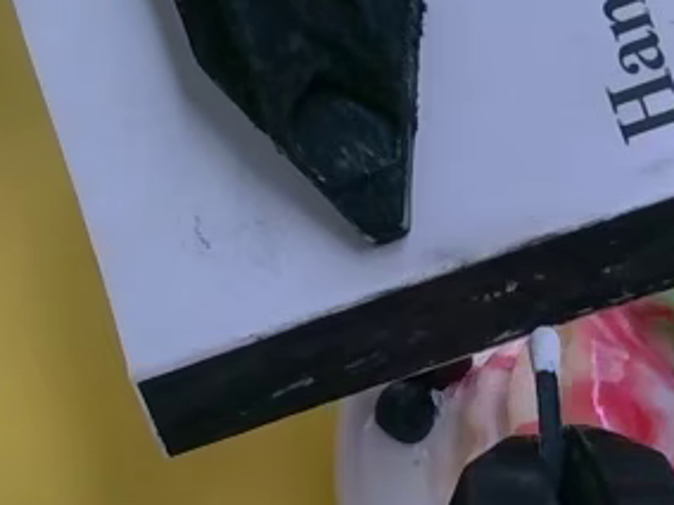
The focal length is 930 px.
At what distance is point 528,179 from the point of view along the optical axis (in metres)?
0.11

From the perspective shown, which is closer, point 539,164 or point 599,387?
point 539,164

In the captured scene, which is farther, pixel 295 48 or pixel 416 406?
pixel 416 406

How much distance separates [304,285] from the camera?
0.11 m

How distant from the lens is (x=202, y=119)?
116mm

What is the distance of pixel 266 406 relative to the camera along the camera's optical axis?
0.11m

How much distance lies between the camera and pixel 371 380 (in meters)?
0.11

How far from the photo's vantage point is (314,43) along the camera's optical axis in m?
0.11

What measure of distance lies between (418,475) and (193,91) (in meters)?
0.11

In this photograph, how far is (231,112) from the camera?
115 millimetres

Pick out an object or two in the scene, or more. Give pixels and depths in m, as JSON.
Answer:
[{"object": "dark match", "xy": [547, 390], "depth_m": 0.107}]

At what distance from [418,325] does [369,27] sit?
3.4 centimetres

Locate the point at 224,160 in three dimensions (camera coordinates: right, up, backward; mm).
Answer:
(-13, 10, -115)

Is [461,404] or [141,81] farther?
[461,404]

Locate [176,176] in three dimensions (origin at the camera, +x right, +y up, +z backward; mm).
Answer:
(-19, 9, -116)

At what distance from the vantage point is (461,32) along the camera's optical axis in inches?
4.34

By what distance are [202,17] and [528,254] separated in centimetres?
4.6
